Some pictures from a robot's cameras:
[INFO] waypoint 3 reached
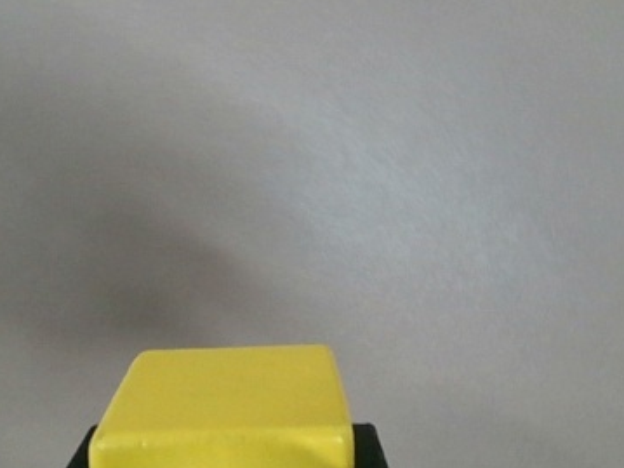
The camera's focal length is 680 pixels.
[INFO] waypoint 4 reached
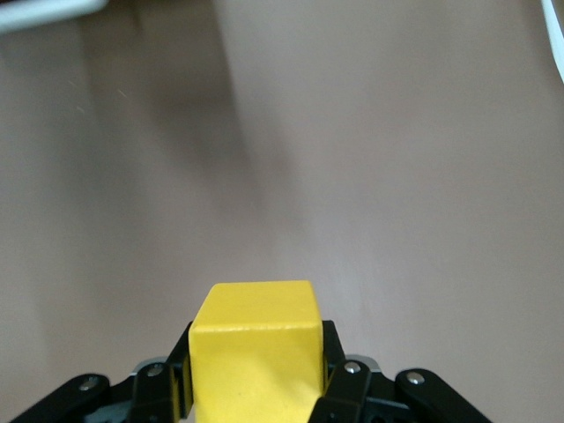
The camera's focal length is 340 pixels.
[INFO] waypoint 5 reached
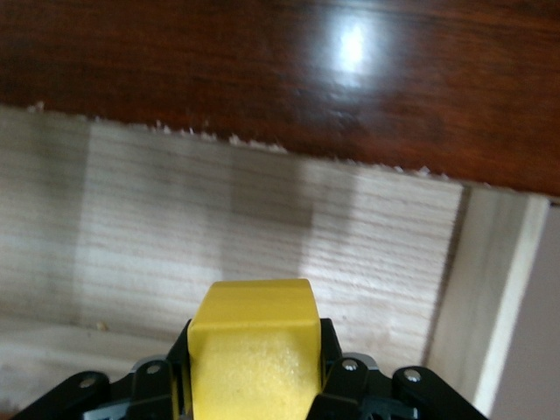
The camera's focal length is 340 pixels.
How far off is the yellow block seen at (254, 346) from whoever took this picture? approx. 12.1 cm
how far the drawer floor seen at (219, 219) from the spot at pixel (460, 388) approx. 16.4 cm
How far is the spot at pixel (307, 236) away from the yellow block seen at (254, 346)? approx. 9.8 cm
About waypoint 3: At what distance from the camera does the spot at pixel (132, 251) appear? approx. 28.5 cm
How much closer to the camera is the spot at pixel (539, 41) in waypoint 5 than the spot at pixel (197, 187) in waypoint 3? 16.7 cm
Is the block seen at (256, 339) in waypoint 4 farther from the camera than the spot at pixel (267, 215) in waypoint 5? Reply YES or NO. NO
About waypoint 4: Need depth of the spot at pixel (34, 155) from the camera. approx. 41.3 cm
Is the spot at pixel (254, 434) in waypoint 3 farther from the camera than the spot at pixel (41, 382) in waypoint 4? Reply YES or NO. NO
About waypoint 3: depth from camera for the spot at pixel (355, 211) approx. 29.1 cm
